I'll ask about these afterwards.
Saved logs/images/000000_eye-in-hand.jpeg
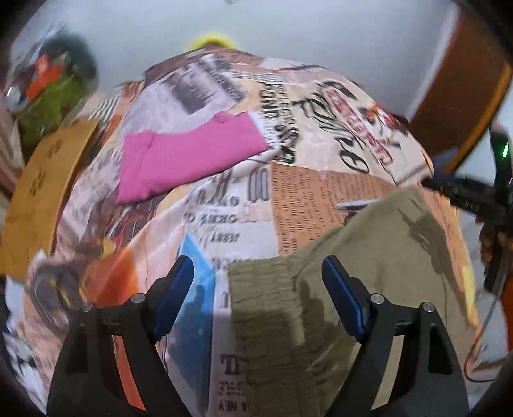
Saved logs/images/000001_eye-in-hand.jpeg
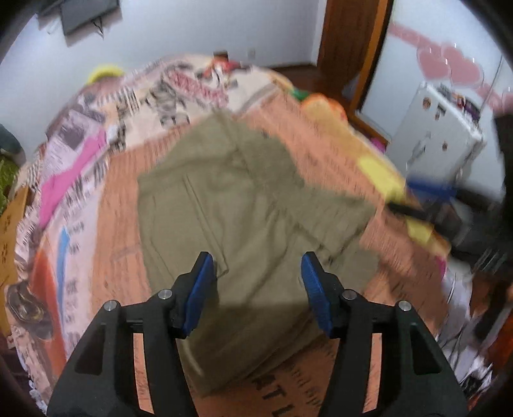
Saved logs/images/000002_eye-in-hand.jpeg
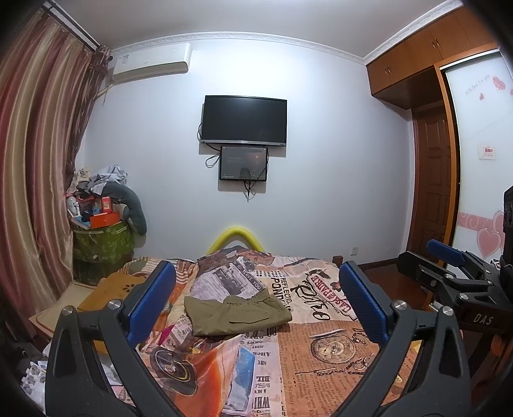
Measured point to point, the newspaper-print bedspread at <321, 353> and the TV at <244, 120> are 163.0 cm apart.
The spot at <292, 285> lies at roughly 80.0 cm from the camera.
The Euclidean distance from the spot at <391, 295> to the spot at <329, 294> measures 131.3 cm.
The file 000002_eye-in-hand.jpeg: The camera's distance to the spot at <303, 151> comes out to 171.8 cm.
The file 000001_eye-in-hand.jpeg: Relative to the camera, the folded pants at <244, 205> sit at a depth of 16.8 cm.
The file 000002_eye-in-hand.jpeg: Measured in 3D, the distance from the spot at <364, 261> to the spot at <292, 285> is 166.4 cm.
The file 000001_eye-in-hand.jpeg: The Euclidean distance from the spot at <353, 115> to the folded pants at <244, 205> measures 142.1 cm.
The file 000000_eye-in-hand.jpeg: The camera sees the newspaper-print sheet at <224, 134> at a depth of 30.4 cm.
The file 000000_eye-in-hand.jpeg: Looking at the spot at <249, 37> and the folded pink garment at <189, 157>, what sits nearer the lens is the folded pink garment at <189, 157>.
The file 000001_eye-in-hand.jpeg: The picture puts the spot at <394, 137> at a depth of 79.3 cm.
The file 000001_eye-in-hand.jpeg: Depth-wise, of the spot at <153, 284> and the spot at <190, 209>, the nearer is the spot at <153, 284>.
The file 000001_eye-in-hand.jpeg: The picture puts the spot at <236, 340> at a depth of 10.3 cm.
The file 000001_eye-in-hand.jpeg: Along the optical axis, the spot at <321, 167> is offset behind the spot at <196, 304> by 21.9 cm.
